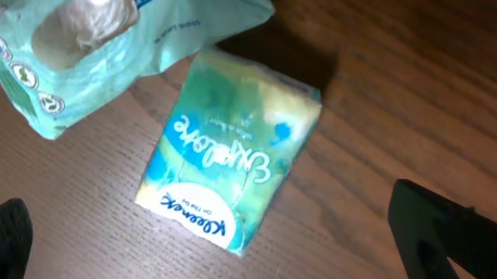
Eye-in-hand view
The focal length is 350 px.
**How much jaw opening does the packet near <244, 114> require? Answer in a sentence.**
It's about 1.9 inches across.

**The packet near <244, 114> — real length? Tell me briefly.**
around 2.9 inches

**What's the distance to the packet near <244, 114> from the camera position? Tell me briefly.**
5.2 inches.

